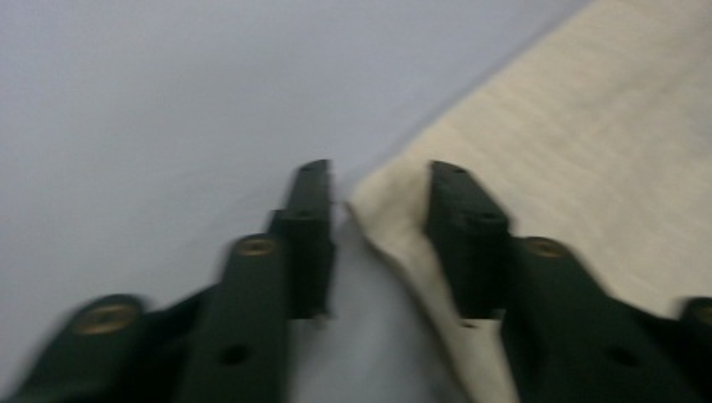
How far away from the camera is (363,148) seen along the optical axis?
13.5 centimetres

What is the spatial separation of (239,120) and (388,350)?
3.69 inches

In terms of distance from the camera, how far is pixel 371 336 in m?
0.10

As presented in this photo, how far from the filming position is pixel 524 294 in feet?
0.23

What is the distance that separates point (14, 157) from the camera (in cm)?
11.6

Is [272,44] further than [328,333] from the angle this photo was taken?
Yes

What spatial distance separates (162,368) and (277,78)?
11.1cm

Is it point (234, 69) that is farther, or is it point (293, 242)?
point (234, 69)

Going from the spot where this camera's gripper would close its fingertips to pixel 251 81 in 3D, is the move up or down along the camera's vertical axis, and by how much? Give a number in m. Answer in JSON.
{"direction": "up", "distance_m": 0.042}

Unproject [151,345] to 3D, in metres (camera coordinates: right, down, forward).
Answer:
(-0.035, 0.024, 0.061)

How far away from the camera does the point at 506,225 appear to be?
0.08m

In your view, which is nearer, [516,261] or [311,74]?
[516,261]

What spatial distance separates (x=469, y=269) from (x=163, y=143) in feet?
0.35

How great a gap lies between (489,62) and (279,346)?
15.8cm

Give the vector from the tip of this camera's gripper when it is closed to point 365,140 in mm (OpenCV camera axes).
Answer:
(-1, -19, 31)

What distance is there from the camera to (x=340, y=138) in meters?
0.14

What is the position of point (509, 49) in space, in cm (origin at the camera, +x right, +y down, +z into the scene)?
(7.2, -7.1, 16.9)

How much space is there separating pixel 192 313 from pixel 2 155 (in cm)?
10.2

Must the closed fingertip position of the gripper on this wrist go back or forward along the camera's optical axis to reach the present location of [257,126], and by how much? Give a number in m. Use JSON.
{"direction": "forward", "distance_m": 0.026}

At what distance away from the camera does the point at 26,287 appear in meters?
0.10

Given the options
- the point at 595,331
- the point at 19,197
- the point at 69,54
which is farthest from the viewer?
the point at 69,54

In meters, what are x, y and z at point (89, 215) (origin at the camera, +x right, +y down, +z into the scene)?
(-0.083, 0.004, 0.112)

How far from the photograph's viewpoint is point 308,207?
8.5 centimetres

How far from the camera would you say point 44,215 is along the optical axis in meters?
0.11

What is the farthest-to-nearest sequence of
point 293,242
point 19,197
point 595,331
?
point 19,197 → point 293,242 → point 595,331

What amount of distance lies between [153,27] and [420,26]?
0.11m

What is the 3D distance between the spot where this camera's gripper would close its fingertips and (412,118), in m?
0.05
